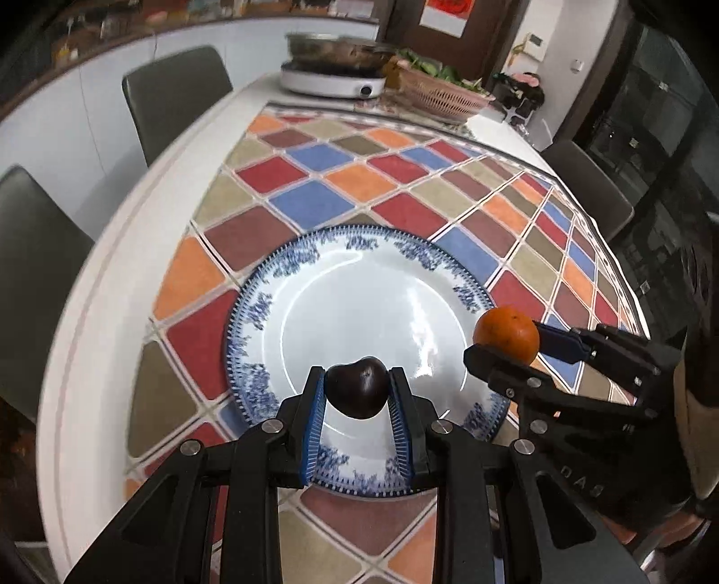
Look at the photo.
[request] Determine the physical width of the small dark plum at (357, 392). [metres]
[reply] 0.027 meters
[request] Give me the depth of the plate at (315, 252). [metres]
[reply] 0.221 meters
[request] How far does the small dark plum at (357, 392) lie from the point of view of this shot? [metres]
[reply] 0.105 meters
